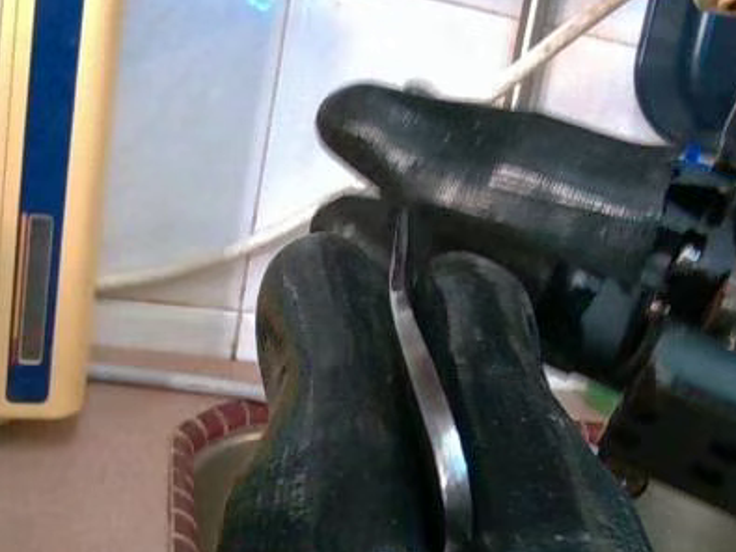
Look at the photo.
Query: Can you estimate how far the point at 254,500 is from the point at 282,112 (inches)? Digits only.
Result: 18.6
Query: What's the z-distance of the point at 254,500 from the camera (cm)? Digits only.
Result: 6.4
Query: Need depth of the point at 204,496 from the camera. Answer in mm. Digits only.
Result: 400
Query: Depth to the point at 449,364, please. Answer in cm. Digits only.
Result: 7.7
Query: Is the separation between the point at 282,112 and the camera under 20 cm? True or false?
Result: False
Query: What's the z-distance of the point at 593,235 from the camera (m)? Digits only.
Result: 0.130
